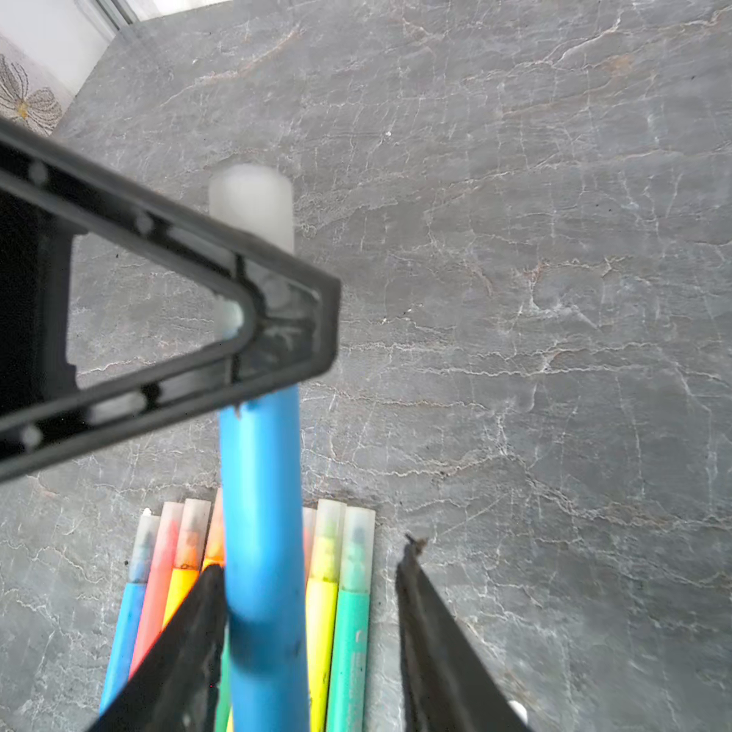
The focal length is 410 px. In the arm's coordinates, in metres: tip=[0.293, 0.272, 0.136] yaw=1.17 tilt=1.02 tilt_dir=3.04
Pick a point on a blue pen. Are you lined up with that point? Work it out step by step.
Blue pen: at (262, 556)
Going straight down, the gripper lands at: (301, 587)
Error right in the image ≈ -0.001 m
Error up in the image ≈ 0.006 m
Image right, in the arm's axes = (cos(yaw), sin(yaw)) = (cos(1.17), sin(1.17)) = (0.390, 0.921)
Image up, in the arm's axes = (-sin(yaw), cos(yaw)) = (-0.921, 0.390)
Move = error right × image right + error up × image up = -0.001 × (0.390, 0.921) + 0.006 × (-0.921, 0.390) = (-0.006, 0.001) m
Goal = tip + move = (0.293, 0.272) + (-0.006, 0.001) = (0.287, 0.273) m
Length of the move = √((-0.006)² + 0.001²) = 0.006 m
Lined up (within 0.02 m)? 0.006 < 0.02, so yes
